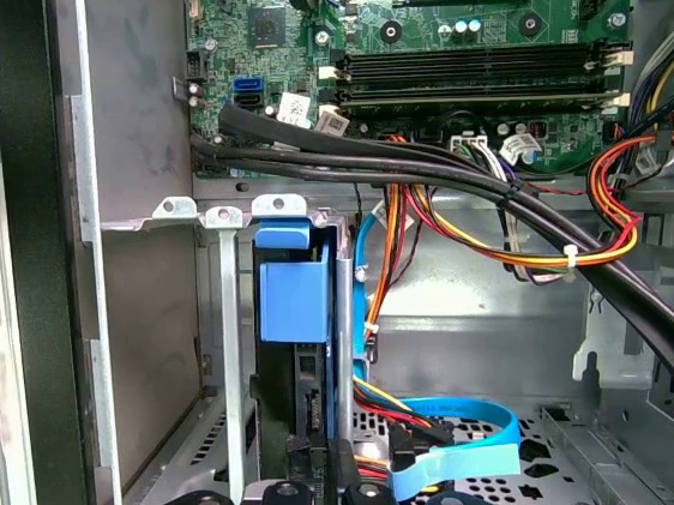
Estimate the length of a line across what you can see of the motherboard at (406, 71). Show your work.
Real size ~ 23.6 cm
Edges: (187, 71), (623, 71)
Size in the image = 623 - 187 = 436 px
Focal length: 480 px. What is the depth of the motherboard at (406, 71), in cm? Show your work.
Distance = focal length * real size / size in the image = 480 * 23.6 / 436 = 26.0 cm
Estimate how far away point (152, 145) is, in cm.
24.4
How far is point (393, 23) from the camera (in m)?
0.264
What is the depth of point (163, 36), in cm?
25.7
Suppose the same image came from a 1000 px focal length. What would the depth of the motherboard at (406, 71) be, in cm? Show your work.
Distance = focal length * real size / size in the image = 1000 * 23.6 / 436 = 54.1 cm
